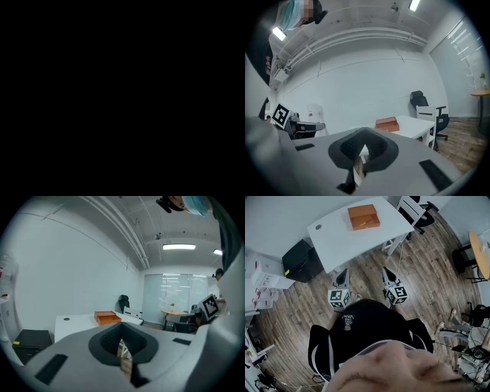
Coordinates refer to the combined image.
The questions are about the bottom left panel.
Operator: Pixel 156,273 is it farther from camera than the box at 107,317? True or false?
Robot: True
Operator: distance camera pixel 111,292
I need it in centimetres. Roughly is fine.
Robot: 140 centimetres from the camera.
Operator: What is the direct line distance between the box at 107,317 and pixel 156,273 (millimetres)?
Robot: Looks like 2953 millimetres.
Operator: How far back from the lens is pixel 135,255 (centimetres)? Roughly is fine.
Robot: Roughly 256 centimetres from the viewpoint.
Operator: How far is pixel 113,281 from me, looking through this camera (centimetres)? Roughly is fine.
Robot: Around 142 centimetres.
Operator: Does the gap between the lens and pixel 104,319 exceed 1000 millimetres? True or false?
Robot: False
